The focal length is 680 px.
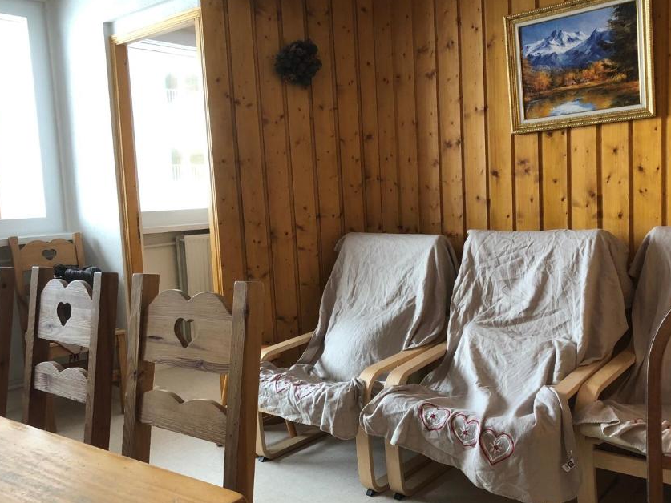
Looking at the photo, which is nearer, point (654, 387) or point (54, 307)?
point (654, 387)

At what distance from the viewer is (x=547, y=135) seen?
10.0 feet

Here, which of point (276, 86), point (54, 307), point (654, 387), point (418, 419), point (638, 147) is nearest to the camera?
point (654, 387)

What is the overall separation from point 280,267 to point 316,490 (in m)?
1.17

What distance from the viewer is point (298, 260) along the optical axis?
3.51 metres

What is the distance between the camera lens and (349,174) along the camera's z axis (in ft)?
12.0

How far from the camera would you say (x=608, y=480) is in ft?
8.50

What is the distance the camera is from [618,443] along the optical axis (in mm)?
2100

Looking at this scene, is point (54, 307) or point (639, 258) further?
point (639, 258)

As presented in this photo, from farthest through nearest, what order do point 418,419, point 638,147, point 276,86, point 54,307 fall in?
point 276,86 > point 638,147 > point 418,419 > point 54,307

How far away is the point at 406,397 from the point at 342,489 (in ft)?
1.66

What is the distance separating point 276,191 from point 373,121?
69 centimetres

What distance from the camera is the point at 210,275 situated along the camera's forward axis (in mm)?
4677

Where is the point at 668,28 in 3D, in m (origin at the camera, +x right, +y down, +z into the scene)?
(1.32, -0.88, 2.66)

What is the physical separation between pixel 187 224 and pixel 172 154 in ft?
1.73

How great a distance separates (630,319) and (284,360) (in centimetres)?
166

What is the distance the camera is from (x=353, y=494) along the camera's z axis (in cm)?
264

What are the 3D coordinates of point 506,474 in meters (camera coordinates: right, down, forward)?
(0.54, 0.71, 2.13)

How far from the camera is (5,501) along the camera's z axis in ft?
3.46

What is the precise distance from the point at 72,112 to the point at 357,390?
2465 millimetres

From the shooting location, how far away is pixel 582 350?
252 centimetres

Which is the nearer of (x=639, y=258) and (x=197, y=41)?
(x=639, y=258)

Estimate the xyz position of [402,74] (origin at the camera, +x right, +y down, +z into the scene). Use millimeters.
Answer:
(350, -932, 3578)
